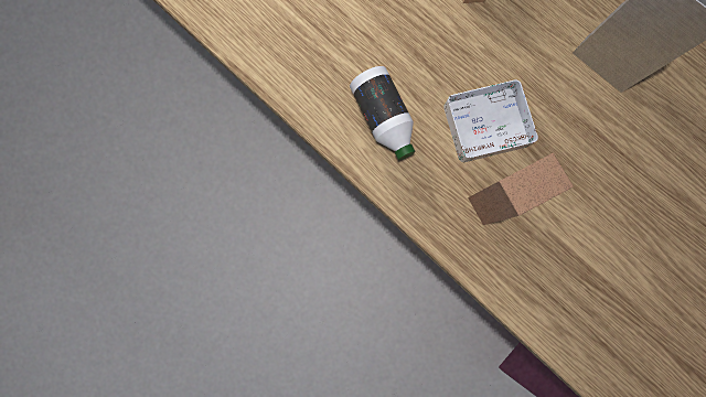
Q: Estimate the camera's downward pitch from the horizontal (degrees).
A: 82
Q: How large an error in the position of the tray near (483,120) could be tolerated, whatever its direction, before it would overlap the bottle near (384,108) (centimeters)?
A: 6.4
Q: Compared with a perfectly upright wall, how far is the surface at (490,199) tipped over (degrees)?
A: 0
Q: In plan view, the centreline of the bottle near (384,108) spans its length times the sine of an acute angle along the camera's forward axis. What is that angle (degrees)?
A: 65
